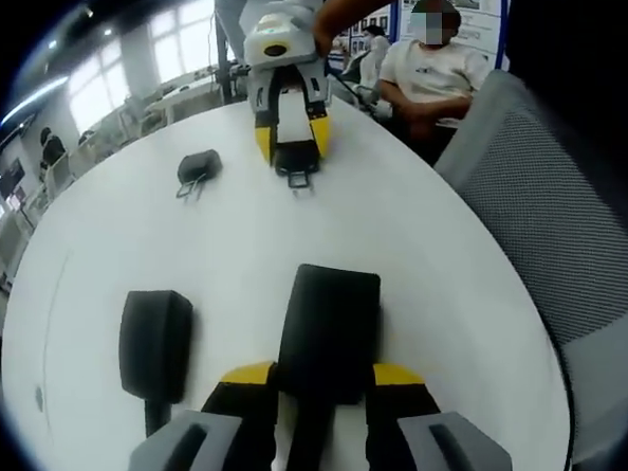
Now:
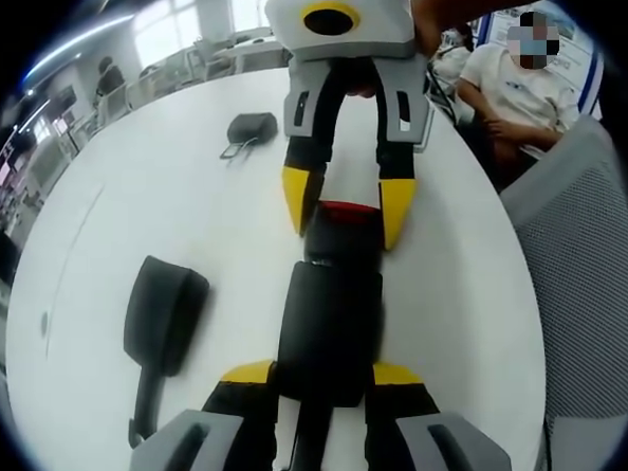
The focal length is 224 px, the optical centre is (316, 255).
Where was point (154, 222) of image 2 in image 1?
[127, 267]
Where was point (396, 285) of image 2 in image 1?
[360, 260]
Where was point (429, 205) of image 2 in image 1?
[370, 192]
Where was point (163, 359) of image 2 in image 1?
[165, 385]
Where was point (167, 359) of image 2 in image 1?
[169, 384]
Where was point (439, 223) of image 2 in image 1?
[382, 204]
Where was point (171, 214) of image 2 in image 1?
[142, 255]
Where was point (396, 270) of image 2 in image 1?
[356, 248]
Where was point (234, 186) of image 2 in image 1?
[194, 219]
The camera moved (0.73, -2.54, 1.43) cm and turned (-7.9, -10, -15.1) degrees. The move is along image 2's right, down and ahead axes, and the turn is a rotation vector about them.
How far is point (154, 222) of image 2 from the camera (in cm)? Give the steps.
Same point in image 1: (127, 267)
Lens distortion: too large to triangulate
Estimated depth ≈ 17.2 cm
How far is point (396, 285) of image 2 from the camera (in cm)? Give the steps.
Same point in image 1: (360, 260)
Lens distortion: small
Corrected for the turn = (360, 260) rotated by (7.9, 10, 15.1) degrees = (403, 246)
Disparity in y = 246 - 285 = -39 px
Pixels from centre = 246 - 255 = -9 px
Depth = (focal length * move down - pixels from centre * move ahead) / disparity = (224 * (-2.54) - (-9) * 1.43) / (-39) = (-568.96 - (-12.87)) / (-39) = -556.09 / (-39) = 14.3 cm
